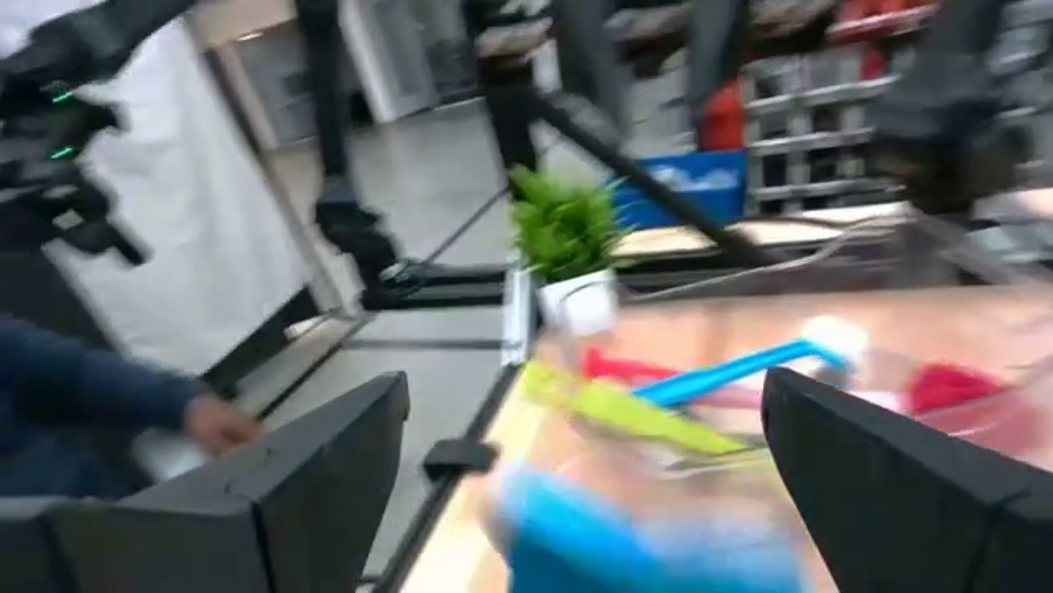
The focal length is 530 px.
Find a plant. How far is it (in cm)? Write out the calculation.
Pixel: (568, 236)
Opposite edges: (517, 225), (616, 218)
Apparent size = √((616 - 517)² + (225 - 218)²) = 99 px
True size ≈ 8.7 cm
Distance = focal length · true size / apparent size = 530 · 8.7 / 99 = 46.6 cm
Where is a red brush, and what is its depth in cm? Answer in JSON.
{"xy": [948, 386], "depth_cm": 28.4}
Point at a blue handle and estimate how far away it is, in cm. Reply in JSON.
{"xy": [670, 392], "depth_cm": 34.0}
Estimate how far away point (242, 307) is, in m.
2.252
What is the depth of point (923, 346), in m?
0.384
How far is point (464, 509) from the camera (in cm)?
36.7
